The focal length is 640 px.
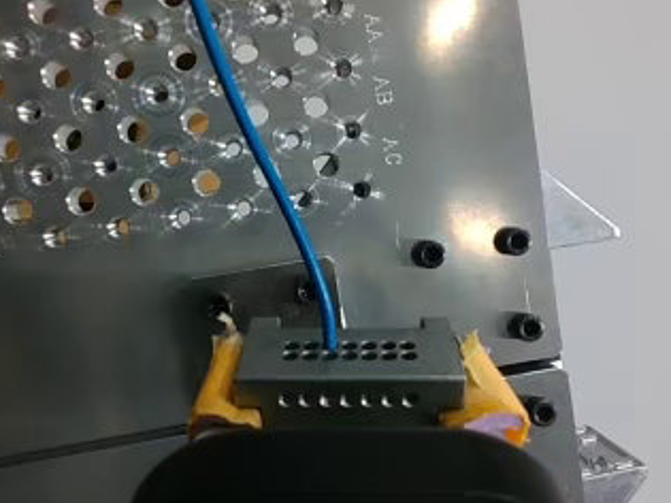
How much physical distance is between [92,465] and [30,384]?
34 mm

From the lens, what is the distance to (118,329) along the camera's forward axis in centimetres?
21.2

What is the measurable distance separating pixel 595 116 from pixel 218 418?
0.637 feet

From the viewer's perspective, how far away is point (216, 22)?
210mm

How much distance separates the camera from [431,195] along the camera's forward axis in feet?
0.717

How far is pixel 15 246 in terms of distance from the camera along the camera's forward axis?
0.208 meters

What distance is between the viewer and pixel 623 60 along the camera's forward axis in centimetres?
24.6

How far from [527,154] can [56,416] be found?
0.181 m

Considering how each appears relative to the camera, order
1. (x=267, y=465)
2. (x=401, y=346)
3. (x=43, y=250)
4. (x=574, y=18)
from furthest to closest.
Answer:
(x=574, y=18) > (x=43, y=250) > (x=401, y=346) > (x=267, y=465)

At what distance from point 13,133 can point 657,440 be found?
27.2cm

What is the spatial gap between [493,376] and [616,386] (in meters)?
0.160

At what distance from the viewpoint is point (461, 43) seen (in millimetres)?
217

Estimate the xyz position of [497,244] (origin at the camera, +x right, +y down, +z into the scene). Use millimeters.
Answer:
(56, -3, 220)

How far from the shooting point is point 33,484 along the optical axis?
0.212 meters

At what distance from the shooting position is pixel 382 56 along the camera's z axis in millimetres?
215

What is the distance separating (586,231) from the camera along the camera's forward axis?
0.791 ft

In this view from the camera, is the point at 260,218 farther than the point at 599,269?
No

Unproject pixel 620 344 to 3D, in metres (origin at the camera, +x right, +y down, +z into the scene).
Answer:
(0.116, 0.038, 0.260)

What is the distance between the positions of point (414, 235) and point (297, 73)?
0.066 m

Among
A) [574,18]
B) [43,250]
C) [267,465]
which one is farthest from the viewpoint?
[574,18]

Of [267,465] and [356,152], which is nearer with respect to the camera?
[267,465]

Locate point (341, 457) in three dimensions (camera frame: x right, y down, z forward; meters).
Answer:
(0.001, 0.027, 0.084)

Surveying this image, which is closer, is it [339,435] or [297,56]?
[339,435]
